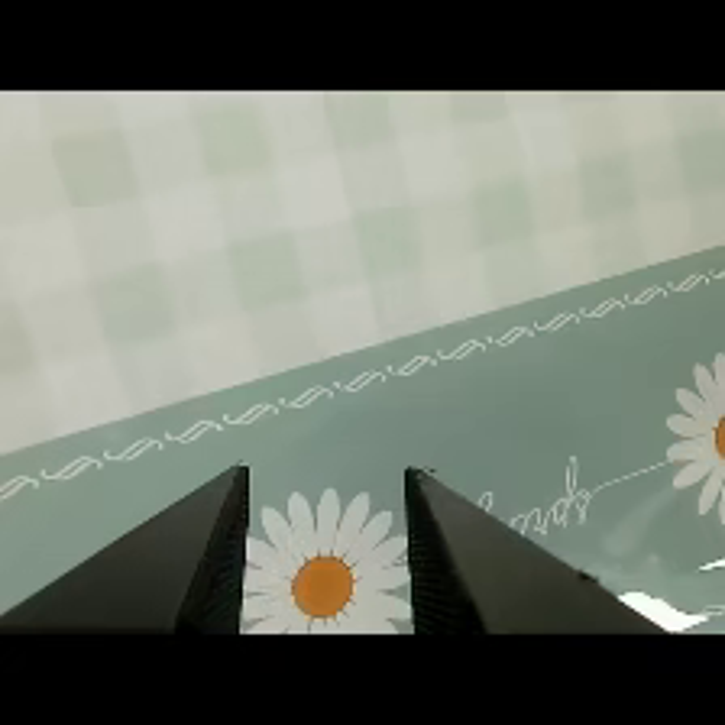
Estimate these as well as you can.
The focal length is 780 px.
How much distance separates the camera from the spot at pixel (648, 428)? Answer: approximately 52.9 centimetres
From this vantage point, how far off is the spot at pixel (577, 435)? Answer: approximately 51.3 centimetres
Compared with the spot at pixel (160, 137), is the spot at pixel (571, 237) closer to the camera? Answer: nope
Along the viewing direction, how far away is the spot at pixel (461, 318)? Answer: approximately 48.8 centimetres
